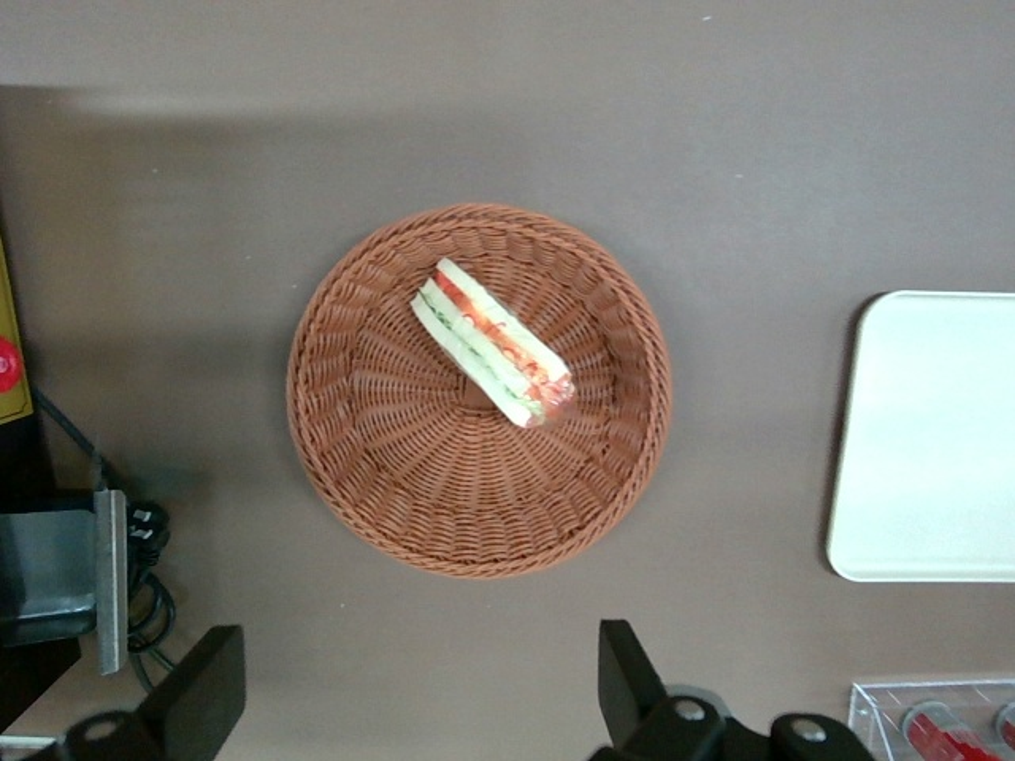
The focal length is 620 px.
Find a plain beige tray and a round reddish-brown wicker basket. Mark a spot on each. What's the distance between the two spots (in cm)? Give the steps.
Plain beige tray: pixel (936, 435), depth ≈ 54.4 cm
Round reddish-brown wicker basket: pixel (395, 476), depth ≈ 52.5 cm
Gap in the image plane ≈ 47.8 cm
Depth gap = 54.4 - 52.5 = 1.9 cm
Total distance = √(gap in the image plane² + depth gap²) = √(47.8² + 1.9²) = 47.8 cm
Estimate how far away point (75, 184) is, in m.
0.480
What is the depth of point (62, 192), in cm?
48.1
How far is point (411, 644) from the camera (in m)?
0.572
